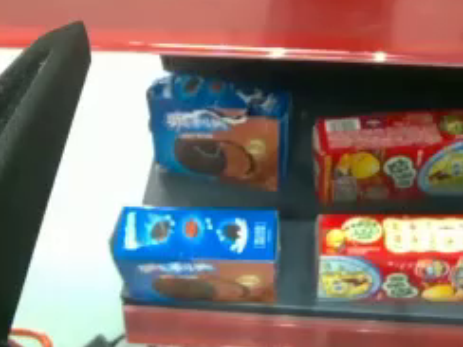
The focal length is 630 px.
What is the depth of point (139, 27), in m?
0.266
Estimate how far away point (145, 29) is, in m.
0.267
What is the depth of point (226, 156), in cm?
63.8
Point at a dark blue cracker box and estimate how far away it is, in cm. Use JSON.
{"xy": [194, 255], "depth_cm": 51.2}
